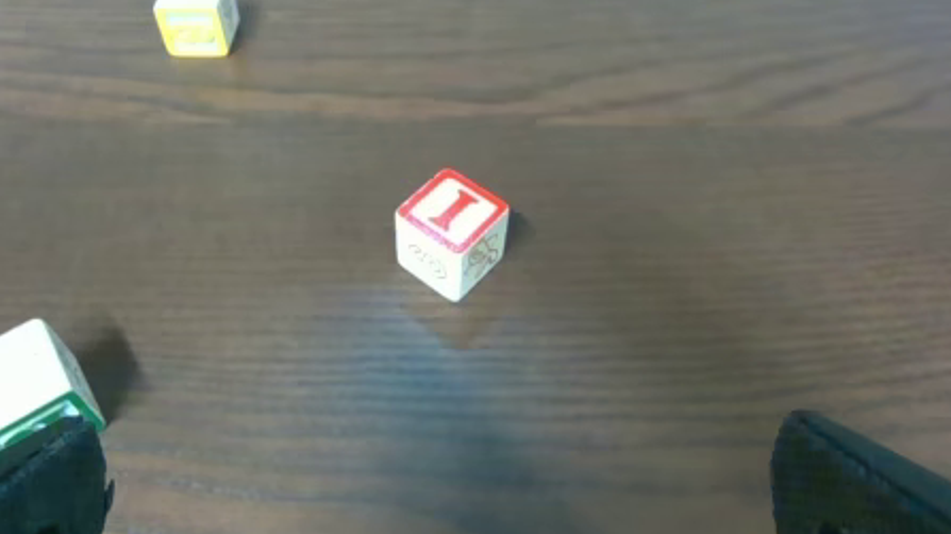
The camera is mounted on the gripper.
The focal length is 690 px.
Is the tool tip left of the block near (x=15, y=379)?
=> no
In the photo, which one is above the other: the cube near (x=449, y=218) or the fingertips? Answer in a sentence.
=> In the photo, the cube near (x=449, y=218) is above the fingertips.
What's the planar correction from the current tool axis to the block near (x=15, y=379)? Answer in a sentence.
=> It's 12.2 centimetres to the left and 5.7 centimetres down in the gripper's frame.
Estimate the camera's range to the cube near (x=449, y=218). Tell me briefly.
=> Around 24.0 centimetres.
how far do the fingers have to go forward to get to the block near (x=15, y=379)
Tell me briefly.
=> I'd say 9.2 centimetres.
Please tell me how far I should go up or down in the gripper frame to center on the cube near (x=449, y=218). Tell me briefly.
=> Move the gripper 2.9 centimetres down.
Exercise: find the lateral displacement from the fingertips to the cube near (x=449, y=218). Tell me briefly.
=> Estimate: 0.7 centimetres to the right.
